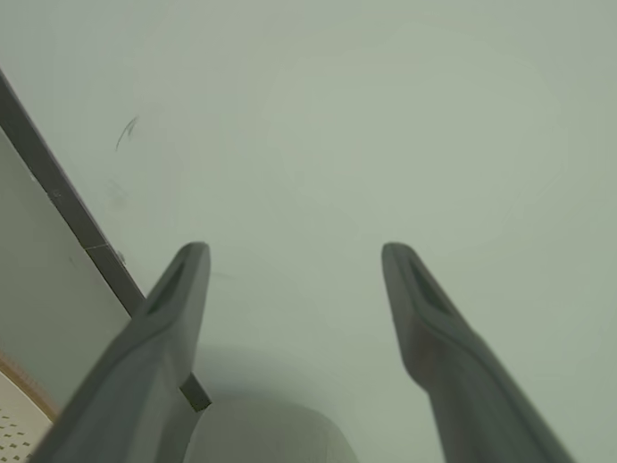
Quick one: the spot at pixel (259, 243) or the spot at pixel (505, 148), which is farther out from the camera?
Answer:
spot at pixel (259, 243)
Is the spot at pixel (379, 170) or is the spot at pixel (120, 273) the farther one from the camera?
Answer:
spot at pixel (120, 273)
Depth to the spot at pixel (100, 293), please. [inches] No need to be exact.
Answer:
27
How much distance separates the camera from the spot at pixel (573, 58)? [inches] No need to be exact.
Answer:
18
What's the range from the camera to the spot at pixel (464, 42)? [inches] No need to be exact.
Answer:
19
